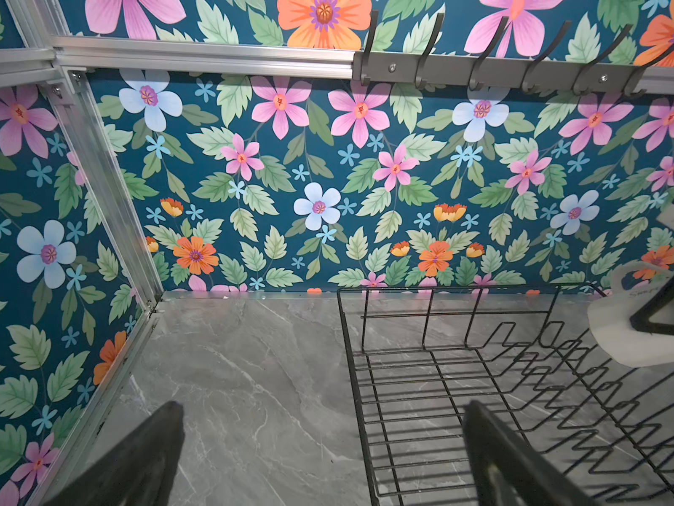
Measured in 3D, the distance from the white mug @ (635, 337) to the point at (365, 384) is 33 cm.
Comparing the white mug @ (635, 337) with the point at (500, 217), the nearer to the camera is the white mug @ (635, 337).
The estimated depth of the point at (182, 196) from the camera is 49 cm.
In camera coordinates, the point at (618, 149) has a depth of 51 cm.
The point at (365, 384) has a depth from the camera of 44 cm.
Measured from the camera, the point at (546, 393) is 47 cm away.
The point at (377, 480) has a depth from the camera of 35 cm.
